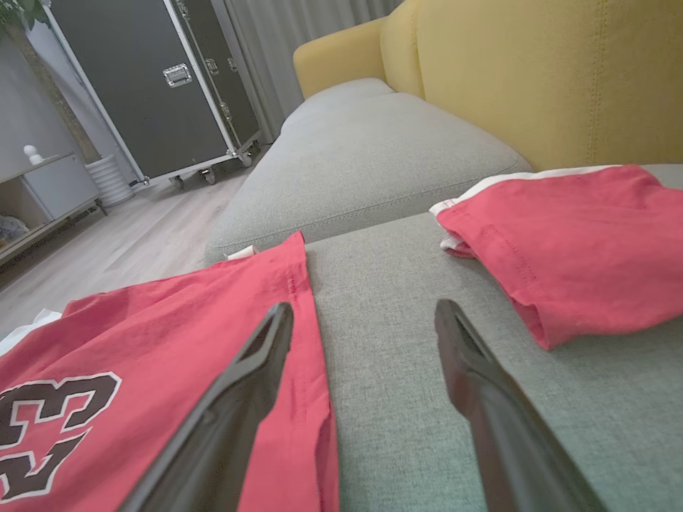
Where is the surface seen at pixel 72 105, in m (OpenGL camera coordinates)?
(-2.214, 1.239, -3.027)

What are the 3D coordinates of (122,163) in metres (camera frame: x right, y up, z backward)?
(-2.003, 0.846, -3.354)

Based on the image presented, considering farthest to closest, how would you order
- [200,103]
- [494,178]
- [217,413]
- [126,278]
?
[200,103]
[126,278]
[494,178]
[217,413]

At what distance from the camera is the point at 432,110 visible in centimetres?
89.5

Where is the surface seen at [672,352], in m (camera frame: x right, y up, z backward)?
(0.150, -0.043, -0.145)

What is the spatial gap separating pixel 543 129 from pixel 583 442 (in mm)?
517

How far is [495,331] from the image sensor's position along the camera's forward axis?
0.601 feet

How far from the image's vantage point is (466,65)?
816mm

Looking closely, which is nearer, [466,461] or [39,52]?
[466,461]

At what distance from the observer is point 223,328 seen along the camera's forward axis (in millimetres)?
241

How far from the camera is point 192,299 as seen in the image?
28.1 centimetres

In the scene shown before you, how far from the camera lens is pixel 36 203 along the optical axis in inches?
88.95

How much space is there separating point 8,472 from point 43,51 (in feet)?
12.623

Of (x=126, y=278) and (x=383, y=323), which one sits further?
(x=126, y=278)

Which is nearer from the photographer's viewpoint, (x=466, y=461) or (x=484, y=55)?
(x=466, y=461)

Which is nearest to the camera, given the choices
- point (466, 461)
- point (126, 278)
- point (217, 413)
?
point (217, 413)

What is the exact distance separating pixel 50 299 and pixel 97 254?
43.1 cm

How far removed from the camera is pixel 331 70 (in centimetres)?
250.9

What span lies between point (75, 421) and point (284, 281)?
156mm

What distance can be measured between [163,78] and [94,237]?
1.093 metres

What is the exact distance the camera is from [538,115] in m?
0.524

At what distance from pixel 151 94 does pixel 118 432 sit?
8.774 ft

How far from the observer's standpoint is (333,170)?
0.626m
